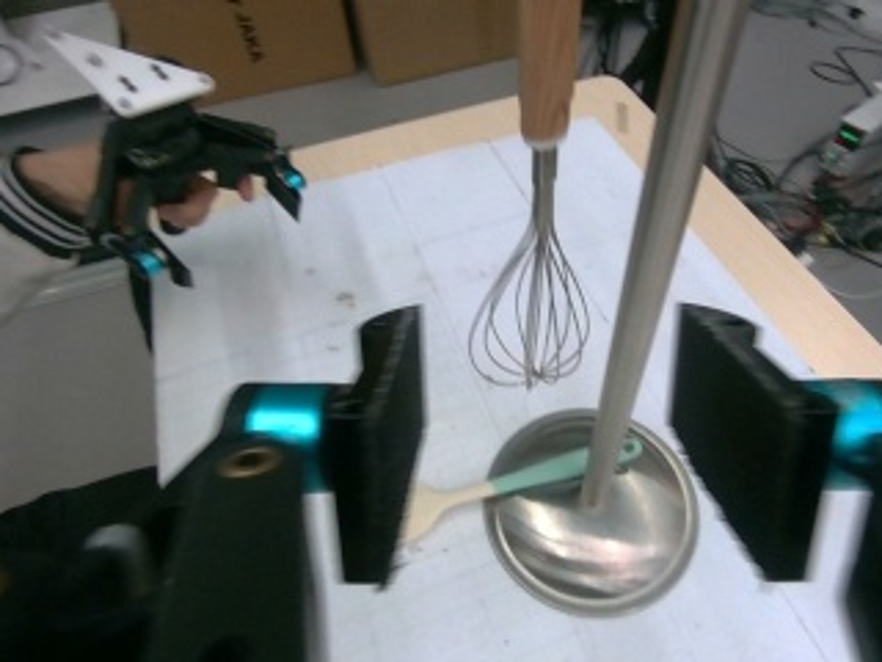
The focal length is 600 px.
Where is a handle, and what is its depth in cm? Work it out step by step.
Position in the image: (541, 67)
Opposite edges: (522, 74), (574, 74)
Size in pixels = 574 − 522 = 52 px
Physical size ≈ 1.3 cm
Distance = focal length × physical size / size in pixels = 600 × 1.3 / 52 = 15.0 cm
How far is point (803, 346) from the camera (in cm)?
49.7
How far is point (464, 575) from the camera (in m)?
0.393
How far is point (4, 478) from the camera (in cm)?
115.0
